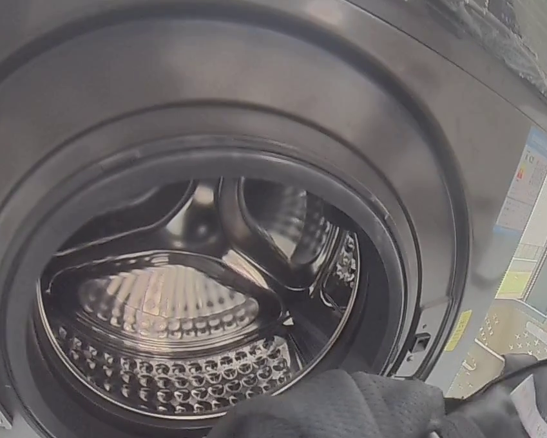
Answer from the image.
<question>Distance of the spot at pixel (310, 95) from the lens?
1. 56.8 cm
2. 32.7 cm
3. 18.8 cm</question>
<answer>3</answer>
<question>What's the z-distance of the spot at pixel (135, 292) from the camera?
1. 50.8 cm
2. 89.4 cm</question>
<answer>1</answer>
<question>What's the depth of the spot at pixel (468, 52) in this frame?
1. 10.9 cm
2. 3.5 cm
3. 19.2 cm
4. 6.2 cm</question>
<answer>3</answer>
<question>From the camera, how far is the spot at pixel (295, 300)?
1. 33.9 cm
2. 61.1 cm</question>
<answer>2</answer>
